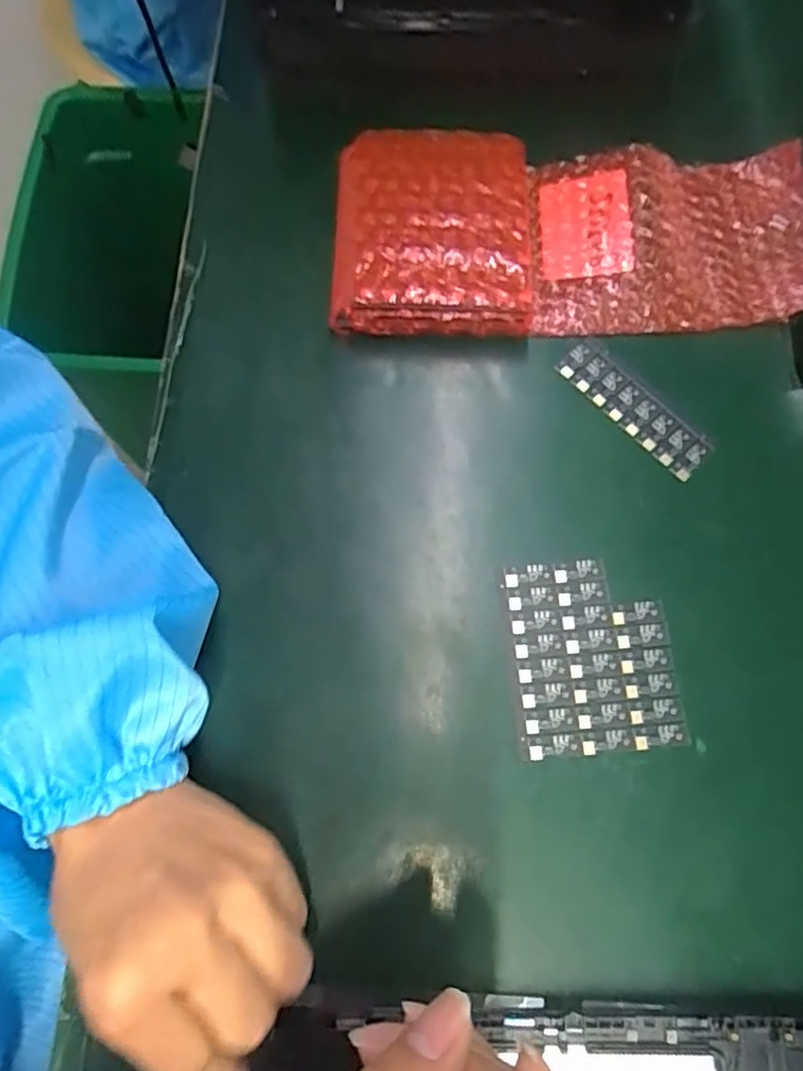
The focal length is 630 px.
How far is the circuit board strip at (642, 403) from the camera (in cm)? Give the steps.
Opposite edges: (569, 351), (699, 467)
Physical span ≈ 9.3 cm
Span in the image = √((699 - 569)² + (467 - 351)²) = 174 px
Depth = focal length · physical span / span in the image = 630 · 9.3 / 174 = 33.7 cm
